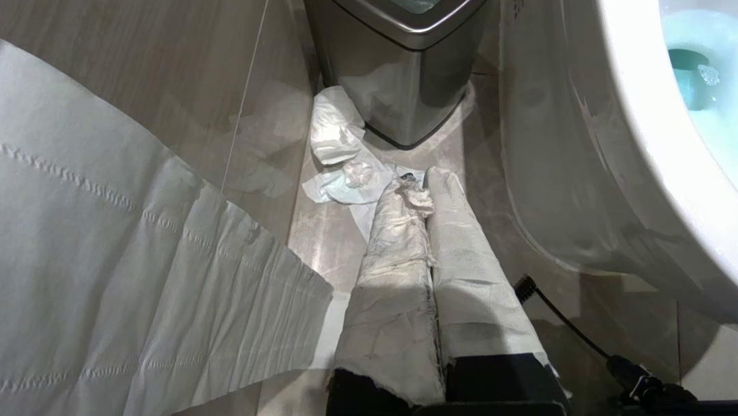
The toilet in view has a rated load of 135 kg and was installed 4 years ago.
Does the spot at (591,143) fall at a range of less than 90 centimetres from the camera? Yes.
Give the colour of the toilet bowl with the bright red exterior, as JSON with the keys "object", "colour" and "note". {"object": "toilet bowl", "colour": "white", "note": "The exterior is white, not bright red."}
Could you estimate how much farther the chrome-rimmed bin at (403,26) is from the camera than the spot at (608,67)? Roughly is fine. About 16 centimetres.
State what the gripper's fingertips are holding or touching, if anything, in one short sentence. The fingertips appear to be touching the crumpled white paper on the floor.
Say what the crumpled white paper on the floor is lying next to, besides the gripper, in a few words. next to the metallic bin
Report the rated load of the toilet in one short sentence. The toilet's rated load is 135 kg.
